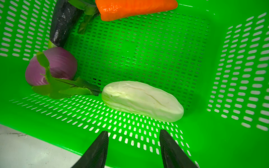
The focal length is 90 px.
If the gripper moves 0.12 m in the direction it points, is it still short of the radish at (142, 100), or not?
no
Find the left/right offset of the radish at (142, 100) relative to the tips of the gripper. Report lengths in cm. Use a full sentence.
To line the gripper up with the radish at (142, 100), it needs to move 1.6 cm to the right.
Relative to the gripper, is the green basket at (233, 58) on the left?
no
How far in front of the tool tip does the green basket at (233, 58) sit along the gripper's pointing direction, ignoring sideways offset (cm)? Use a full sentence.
Along where the gripper points, the separation between its tips and the green basket at (233, 58) is 7.3 cm.
